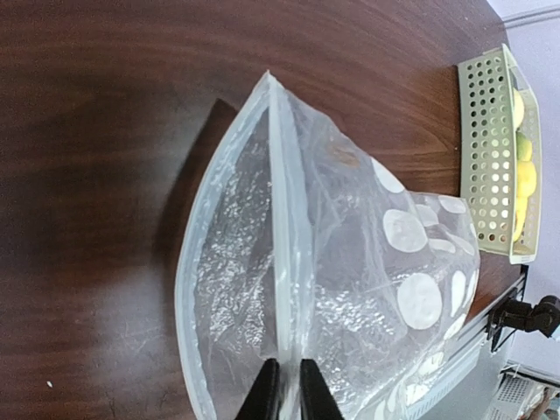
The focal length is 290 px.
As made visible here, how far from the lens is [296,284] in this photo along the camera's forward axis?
0.322ft

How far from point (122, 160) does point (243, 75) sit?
0.316ft

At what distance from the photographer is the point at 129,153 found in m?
0.15

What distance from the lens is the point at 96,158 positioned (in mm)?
138

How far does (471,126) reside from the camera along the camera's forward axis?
1.076 ft

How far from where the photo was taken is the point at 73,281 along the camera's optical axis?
0.440ft

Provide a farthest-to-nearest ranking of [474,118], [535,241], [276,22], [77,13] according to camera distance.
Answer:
[535,241] > [474,118] > [276,22] > [77,13]

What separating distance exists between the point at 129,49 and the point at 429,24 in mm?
365

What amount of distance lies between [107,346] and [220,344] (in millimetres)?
72

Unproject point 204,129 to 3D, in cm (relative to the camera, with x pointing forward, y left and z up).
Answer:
(17.1, 5.1, 5.5)

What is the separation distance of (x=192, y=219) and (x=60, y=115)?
10.1cm

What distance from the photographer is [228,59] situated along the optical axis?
175 mm

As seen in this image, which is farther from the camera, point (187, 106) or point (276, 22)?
point (276, 22)

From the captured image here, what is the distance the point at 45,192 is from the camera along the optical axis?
4.85 inches

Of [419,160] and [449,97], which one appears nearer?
[419,160]

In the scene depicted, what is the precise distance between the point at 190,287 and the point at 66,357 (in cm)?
9.4

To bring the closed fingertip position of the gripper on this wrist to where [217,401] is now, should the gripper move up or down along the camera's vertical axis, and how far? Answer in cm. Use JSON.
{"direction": "down", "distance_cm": 6.5}

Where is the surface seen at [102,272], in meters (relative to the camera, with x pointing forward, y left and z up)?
(0.144, 0.106, -0.031)

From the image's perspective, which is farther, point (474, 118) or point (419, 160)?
point (474, 118)

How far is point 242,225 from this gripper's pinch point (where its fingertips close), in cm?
9.7

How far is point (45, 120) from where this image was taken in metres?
0.12

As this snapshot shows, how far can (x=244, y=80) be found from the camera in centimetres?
18.2

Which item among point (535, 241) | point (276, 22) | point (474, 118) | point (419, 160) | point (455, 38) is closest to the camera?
point (276, 22)

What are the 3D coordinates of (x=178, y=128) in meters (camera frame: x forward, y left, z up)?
(0.162, 0.065, 0.054)

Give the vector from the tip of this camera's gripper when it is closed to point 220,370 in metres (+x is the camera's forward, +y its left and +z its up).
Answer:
(0.070, 0.043, -0.041)

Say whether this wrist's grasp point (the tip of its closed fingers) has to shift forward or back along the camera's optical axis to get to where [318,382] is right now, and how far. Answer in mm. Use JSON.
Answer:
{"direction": "back", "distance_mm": 18}

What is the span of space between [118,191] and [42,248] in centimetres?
5.7
